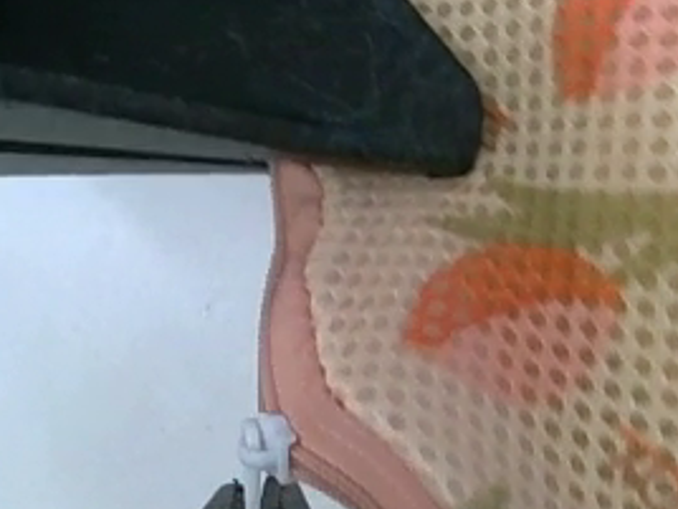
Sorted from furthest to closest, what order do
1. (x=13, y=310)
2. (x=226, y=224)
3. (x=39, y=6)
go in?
(x=13, y=310) > (x=226, y=224) > (x=39, y=6)

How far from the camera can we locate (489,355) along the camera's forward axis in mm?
120

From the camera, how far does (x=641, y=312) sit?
0.113 meters

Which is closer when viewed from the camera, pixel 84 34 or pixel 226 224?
pixel 84 34

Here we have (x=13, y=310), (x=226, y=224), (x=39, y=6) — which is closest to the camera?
(x=39, y=6)

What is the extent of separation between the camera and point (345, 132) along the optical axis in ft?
0.432

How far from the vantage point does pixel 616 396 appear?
0.112m

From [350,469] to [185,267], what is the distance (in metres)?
0.154

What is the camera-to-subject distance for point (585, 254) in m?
0.119

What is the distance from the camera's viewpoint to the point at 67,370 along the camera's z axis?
0.923ft

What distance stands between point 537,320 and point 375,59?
41 millimetres

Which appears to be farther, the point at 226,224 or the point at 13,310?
the point at 13,310

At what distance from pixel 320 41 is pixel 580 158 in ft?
0.119

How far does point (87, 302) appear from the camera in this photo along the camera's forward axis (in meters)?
0.282

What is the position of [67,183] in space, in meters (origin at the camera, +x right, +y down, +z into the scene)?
(-0.080, -0.021, 0.295)

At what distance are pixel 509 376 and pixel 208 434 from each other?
14.4 centimetres

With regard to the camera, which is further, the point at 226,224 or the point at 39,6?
the point at 226,224

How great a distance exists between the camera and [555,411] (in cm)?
11.4

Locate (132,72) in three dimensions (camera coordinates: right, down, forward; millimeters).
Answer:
(-25, -22, 122)

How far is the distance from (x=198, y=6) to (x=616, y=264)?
5.9cm

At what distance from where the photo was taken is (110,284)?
278 mm

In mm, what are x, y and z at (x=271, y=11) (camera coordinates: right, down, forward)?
(-9, -30, 131)

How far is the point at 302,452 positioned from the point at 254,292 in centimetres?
13.1
